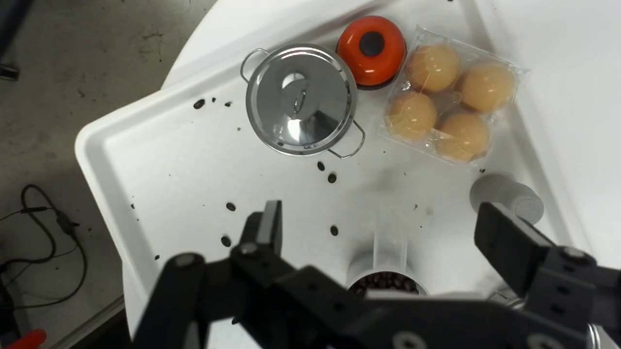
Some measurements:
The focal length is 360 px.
How far from the egg carton @ column 456, row 84 is the white tray @ column 169, row 160 (centimeters)? Answer: about 31.1 cm
I'd like to know the width of the steel pot @ column 301, row 92. In centimeters, please. Answer: about 9.8 cm
